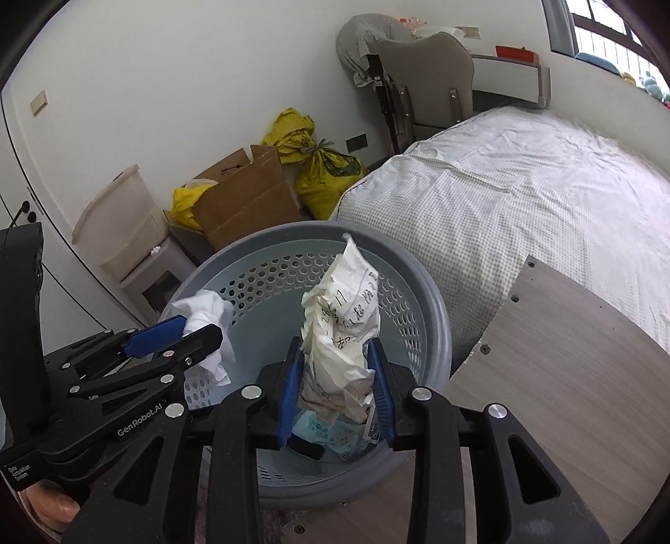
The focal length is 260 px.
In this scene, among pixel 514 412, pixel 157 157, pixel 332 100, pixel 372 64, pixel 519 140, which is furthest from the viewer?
pixel 332 100

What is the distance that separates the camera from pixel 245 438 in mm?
54

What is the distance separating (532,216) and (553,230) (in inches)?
1.89

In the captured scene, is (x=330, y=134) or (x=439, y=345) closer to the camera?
(x=439, y=345)

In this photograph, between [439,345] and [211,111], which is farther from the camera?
[211,111]

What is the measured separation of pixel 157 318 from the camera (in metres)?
0.815

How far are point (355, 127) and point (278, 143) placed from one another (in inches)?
22.90

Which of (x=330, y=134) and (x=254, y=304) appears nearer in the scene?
(x=254, y=304)

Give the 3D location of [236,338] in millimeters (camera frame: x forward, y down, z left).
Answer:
(305, 74, 125)

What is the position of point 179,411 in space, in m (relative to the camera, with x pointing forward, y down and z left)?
(0.060, 0.040, 0.048)

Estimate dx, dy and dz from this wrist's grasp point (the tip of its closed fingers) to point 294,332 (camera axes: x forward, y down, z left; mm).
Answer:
(234, 38, 60)

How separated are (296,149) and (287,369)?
1.200 m

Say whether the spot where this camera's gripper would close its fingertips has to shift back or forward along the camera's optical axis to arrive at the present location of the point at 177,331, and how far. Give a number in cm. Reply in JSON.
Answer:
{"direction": "forward", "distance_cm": 3.3}

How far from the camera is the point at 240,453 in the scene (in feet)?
0.161

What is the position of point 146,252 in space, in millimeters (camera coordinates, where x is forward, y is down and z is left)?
(725, -96, 663)

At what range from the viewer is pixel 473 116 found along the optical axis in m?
0.822

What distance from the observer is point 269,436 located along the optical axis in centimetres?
6.1

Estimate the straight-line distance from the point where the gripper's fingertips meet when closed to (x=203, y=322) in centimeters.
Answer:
10.3

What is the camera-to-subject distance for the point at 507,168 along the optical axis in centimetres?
45.9

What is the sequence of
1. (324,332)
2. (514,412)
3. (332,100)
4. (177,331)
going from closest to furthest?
(324,332) < (514,412) < (177,331) < (332,100)

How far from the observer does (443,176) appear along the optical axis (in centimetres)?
47.2

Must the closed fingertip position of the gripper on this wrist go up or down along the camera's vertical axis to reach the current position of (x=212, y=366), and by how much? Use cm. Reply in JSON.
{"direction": "down", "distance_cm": 2.9}

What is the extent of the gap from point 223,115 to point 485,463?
1283 millimetres

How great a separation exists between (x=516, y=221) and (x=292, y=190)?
3.617 feet

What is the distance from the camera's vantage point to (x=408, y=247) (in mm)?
400

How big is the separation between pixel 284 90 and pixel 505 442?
1392 mm

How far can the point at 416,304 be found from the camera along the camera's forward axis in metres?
0.200
